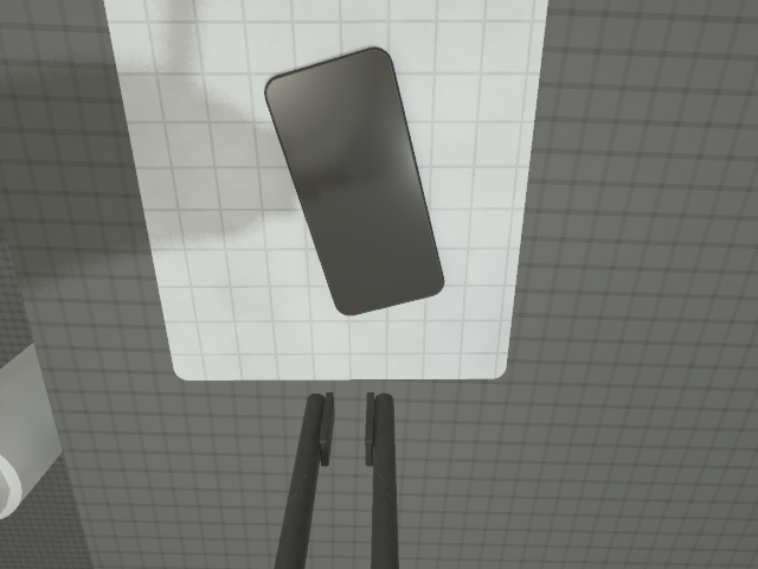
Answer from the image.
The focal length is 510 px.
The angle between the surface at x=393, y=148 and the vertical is 90°.
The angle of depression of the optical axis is 67°.
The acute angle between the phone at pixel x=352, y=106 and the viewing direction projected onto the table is 14°.
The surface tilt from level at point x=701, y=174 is 0°.
